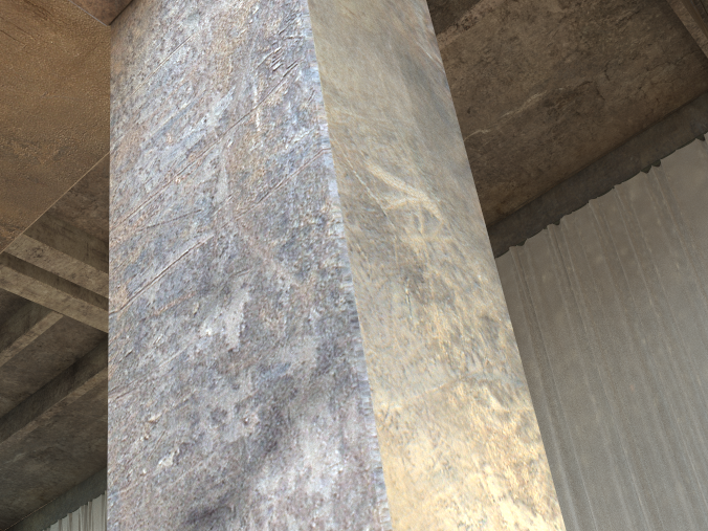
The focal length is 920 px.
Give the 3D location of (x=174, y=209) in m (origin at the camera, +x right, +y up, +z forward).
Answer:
(-0.42, 0.13, 2.16)

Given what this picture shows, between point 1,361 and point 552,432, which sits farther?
point 1,361

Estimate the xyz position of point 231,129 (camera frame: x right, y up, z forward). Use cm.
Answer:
(-28, 30, 213)

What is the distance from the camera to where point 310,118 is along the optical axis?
6.34 feet

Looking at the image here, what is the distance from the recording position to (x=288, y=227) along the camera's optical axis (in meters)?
1.84

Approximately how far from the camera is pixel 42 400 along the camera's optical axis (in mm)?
14889

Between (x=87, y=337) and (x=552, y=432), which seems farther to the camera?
(x=87, y=337)

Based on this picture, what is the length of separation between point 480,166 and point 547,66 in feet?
5.38

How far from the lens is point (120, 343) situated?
209 centimetres

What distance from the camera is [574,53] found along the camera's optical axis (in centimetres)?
1117

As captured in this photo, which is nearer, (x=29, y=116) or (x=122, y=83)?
(x=122, y=83)

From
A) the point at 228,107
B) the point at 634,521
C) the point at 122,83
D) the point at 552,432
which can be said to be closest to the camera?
the point at 228,107

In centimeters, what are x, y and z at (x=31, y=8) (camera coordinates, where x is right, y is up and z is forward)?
(-114, 89, 337)

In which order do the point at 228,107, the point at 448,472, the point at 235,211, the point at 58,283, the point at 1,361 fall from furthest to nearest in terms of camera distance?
the point at 1,361
the point at 58,283
the point at 228,107
the point at 235,211
the point at 448,472

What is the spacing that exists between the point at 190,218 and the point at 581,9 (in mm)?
9452

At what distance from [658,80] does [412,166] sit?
33.9 ft

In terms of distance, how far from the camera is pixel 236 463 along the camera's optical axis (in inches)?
65.1

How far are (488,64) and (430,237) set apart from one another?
372 inches

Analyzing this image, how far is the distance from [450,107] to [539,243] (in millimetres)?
10128

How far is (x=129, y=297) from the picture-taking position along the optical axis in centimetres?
215

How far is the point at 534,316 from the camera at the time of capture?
1201 cm

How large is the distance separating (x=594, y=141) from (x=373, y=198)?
10973 mm

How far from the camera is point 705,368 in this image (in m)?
10.1
